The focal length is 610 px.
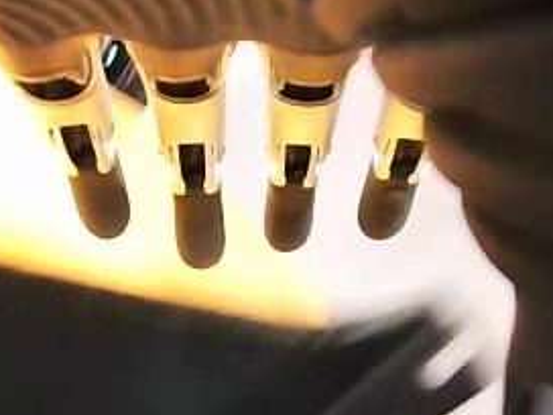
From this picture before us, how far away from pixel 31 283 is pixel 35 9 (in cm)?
8.2

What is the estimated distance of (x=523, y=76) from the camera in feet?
0.264

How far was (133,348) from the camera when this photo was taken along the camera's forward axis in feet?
0.626

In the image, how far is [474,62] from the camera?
0.268ft

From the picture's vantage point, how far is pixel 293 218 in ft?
0.526

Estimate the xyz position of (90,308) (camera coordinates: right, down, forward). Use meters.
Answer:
(-0.053, 0.029, 0.172)

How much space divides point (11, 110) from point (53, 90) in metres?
0.153

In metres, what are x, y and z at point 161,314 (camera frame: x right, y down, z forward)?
(-0.037, 0.034, 0.192)

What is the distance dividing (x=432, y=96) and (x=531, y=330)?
0.245ft

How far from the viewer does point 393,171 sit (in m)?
0.154

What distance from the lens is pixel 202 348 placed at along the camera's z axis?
212 millimetres

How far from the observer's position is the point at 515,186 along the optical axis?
0.092 m

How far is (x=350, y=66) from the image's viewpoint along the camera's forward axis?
0.123m

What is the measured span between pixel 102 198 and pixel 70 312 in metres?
0.040

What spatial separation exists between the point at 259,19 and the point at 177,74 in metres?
0.028

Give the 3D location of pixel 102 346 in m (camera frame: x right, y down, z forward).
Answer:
(-0.053, 0.043, 0.183)

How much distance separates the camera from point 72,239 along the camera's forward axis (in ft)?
0.590
